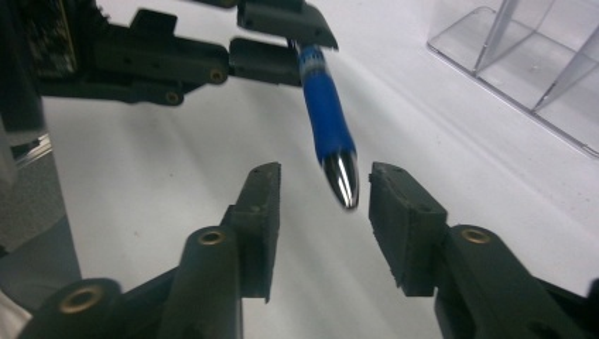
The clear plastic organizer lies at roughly 19cm from the camera.
